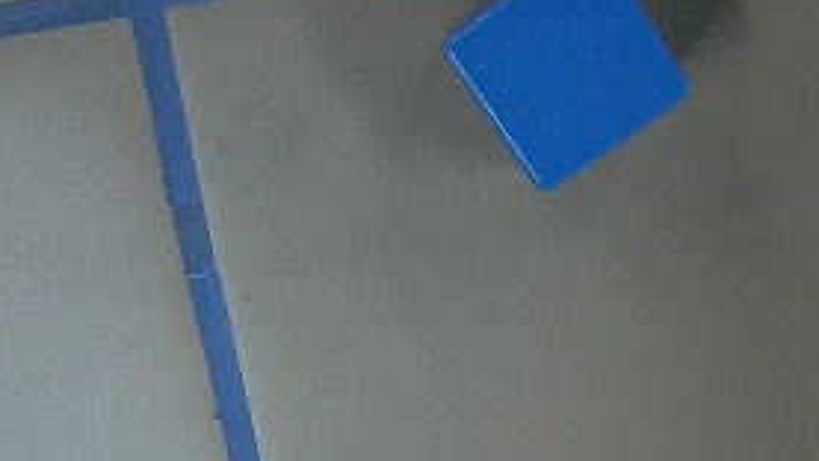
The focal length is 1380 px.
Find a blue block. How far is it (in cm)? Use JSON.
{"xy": [569, 69], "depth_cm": 36.8}
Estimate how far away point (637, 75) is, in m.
0.369
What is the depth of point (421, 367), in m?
0.442
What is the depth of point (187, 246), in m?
0.427
